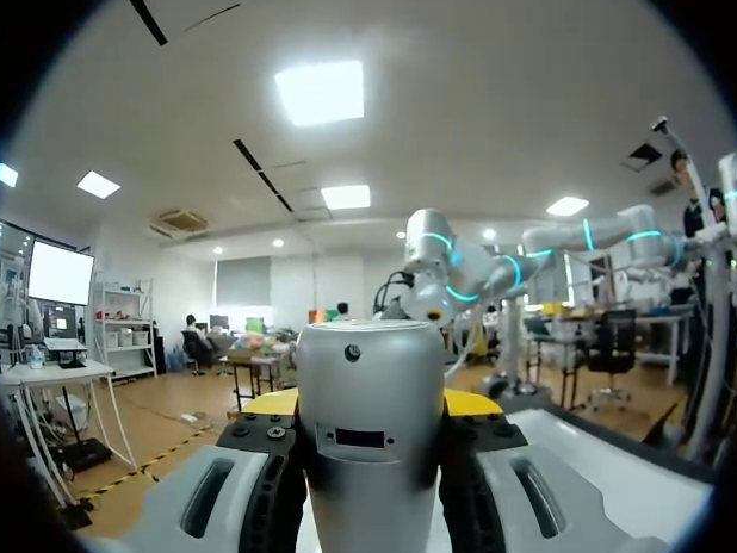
How far does the camera sit from pixel (284, 283) (feet)?
It's 16.3 ft away.
Work out how far pixel (289, 232) is from the camera's viewpoint. Report lengths in feet.
Approximately 13.6 ft.
Pixel (203, 265) is how far from the camera (feet)?
Estimated at 15.8 ft.
In this photo, does pixel (397, 99) lie less than 3 ft from the point the shot was taken from?
nope
How far are pixel (289, 232) and pixel (303, 125) from each other (feet)?
About 8.2 ft apart.
Pixel (482, 256) and pixel (303, 125): which of them is farther from the lens?
Pixel (303, 125) is deeper.
